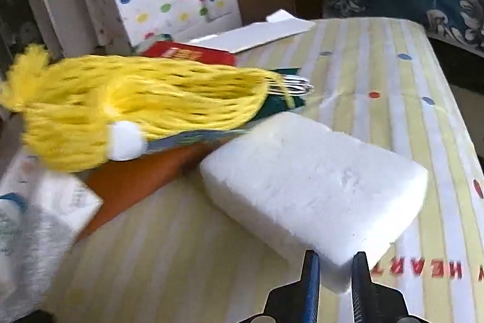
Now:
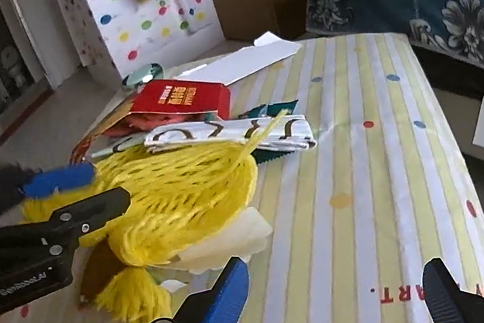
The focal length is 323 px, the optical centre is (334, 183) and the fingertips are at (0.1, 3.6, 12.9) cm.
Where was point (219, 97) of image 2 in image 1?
[224, 58]
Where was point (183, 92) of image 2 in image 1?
[188, 54]
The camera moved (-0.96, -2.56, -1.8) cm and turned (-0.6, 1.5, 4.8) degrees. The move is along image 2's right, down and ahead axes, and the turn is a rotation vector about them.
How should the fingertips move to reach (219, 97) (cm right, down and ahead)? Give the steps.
Match in image 1: (224, 58)
Lens distortion: too large to triangulate
Estimated depth ~ 28.1 cm
Right of the camera ~ -10.8 cm
Down from the camera ~ -8.1 cm
From the fingertips = (right, down, depth) - fingertips = (-10.8, -8.1, 28.1) - (0.1, 3.6, 12.9) = (-10.9, -11.7, 15.2) cm
Between the fingers? no
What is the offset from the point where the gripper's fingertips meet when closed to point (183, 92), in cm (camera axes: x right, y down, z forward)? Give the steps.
Match in image 1: (188, 54)
Lens distortion: too large to triangulate
Estimated depth ~ 26.9 cm
Right of the camera ~ -14.2 cm
Down from the camera ~ -8.5 cm
From the fingertips = (right, down, depth) - fingertips = (-14.2, -8.5, 26.9) - (0.1, 3.6, 12.9) = (-14.3, -12.1, 14.0) cm
Between the fingers? no
